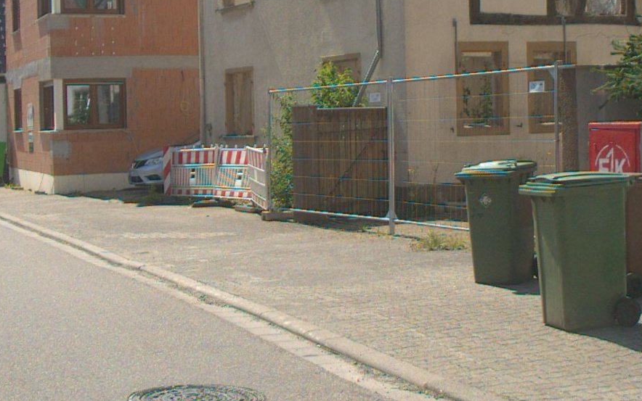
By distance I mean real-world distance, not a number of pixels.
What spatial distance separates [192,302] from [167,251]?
4613 mm

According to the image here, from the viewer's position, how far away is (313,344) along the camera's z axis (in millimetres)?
8646

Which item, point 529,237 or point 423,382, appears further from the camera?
point 529,237

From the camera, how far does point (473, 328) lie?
8.75m

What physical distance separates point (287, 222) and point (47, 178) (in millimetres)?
12879

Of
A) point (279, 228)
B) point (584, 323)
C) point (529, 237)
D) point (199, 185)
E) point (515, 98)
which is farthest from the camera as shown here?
point (199, 185)

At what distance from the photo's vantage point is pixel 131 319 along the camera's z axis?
374 inches

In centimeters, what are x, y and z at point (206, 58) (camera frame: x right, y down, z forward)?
(-248, -294, 2524)

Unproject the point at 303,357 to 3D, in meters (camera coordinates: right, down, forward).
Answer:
(-0.12, 1.00, 7.98)

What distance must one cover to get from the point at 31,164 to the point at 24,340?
24.1 metres

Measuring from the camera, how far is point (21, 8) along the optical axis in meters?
32.6

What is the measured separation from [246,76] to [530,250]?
15.5 m

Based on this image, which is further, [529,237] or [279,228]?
[279,228]

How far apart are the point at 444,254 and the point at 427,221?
444cm

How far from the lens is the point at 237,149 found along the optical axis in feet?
73.0

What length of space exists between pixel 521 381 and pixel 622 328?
1700 millimetres

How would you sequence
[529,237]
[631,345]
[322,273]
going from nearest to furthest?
1. [631,345]
2. [529,237]
3. [322,273]

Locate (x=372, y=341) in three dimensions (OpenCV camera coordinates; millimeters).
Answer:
(353, 940, 8326)

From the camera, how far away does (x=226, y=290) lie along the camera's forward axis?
36.8 ft

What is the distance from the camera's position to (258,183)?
64.9 feet

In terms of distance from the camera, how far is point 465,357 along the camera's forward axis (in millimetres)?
7680

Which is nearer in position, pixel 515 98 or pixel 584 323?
pixel 584 323

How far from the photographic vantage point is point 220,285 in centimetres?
1161
